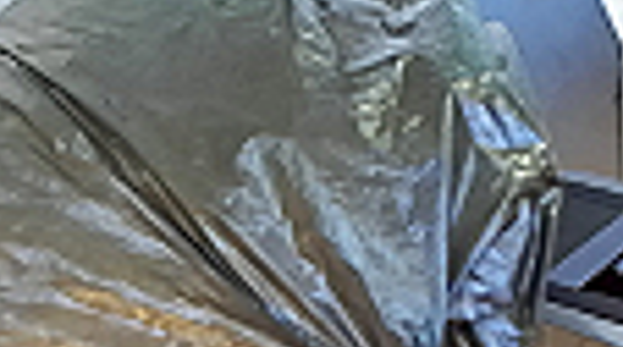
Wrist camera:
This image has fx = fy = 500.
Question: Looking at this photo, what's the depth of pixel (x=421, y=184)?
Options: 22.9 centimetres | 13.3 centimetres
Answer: 13.3 centimetres

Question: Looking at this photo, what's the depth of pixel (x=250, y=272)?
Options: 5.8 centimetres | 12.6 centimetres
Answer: 12.6 centimetres

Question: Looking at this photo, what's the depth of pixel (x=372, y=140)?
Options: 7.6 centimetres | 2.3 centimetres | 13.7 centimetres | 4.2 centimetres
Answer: 13.7 centimetres

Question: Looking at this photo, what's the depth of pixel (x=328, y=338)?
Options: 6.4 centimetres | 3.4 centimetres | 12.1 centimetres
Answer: 12.1 centimetres

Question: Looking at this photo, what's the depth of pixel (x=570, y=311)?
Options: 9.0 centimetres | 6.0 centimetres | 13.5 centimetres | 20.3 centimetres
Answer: 20.3 centimetres

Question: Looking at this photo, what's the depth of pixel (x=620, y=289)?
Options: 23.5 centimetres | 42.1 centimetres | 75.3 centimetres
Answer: 23.5 centimetres

